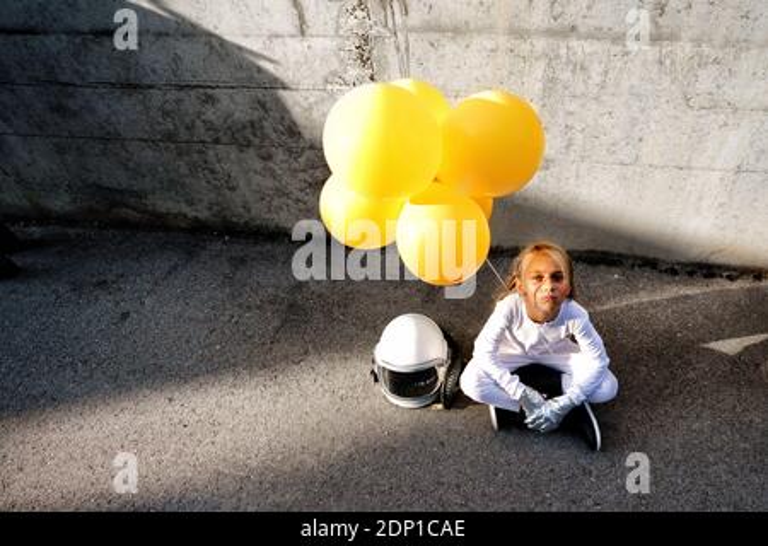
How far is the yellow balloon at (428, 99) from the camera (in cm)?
230.7
